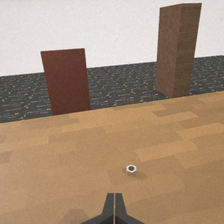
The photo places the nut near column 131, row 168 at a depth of 187 mm.
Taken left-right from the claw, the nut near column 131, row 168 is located 17 mm right.
